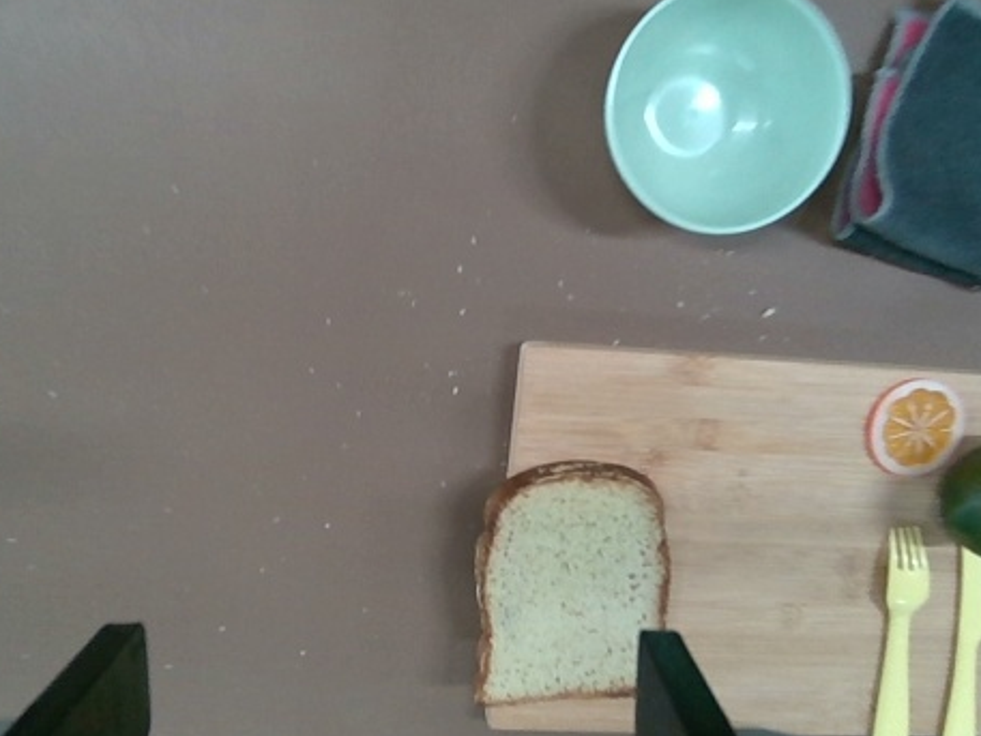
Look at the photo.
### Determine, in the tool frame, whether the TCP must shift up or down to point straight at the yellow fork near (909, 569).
down

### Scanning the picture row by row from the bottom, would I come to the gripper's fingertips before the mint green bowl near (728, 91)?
yes

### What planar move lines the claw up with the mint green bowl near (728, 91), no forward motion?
right by 156 millimetres; up by 161 millimetres

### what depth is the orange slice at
473 millimetres

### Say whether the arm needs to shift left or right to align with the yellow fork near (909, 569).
right

